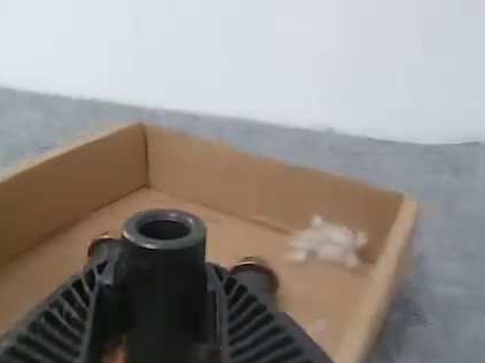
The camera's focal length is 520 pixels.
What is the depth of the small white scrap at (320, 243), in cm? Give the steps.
True span ≈ 3.0 cm
Opposite edges: (297, 235), (357, 257)
Apparent span = √((357 − 297)² + (257 − 235)²) = 64 px
Distance from the camera = focal length × true span ÷ apparent span = 520 × 3.0 ÷ 64 = 24.4 cm
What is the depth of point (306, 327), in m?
0.20
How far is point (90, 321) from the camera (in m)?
0.10
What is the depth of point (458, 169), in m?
0.35
